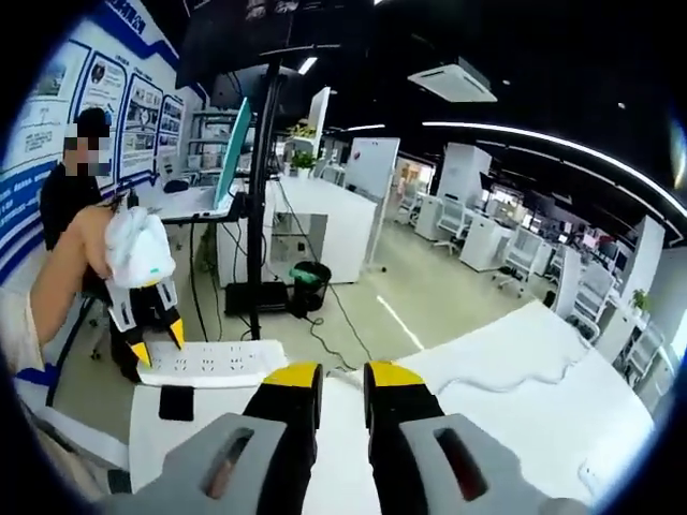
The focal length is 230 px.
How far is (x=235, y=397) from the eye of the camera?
0.222 m

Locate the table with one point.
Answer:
(558,398)

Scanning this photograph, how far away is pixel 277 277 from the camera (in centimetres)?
182.6

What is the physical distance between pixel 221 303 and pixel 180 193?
3.689ft

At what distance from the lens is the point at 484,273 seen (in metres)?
3.020

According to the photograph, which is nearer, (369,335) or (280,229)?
(369,335)

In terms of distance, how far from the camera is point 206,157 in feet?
11.462

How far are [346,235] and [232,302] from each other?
101.2cm

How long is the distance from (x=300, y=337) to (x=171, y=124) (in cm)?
346.0

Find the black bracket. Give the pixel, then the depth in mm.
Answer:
[175,403], 177 mm

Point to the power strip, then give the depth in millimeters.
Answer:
(215, 364), 245 millimeters

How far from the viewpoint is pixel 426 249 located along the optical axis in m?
3.427

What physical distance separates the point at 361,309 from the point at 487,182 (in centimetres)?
372.1

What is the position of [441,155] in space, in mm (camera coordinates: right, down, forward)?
(2489, -2666, 4866)

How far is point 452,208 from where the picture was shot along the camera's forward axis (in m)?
3.287

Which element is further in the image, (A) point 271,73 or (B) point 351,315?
(B) point 351,315

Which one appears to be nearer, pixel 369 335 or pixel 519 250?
pixel 369 335

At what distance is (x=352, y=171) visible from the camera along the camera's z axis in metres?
2.525

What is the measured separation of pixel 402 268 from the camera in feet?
8.439

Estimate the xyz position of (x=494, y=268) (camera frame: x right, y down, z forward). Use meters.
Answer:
(2.522, 0.134, 3.161)
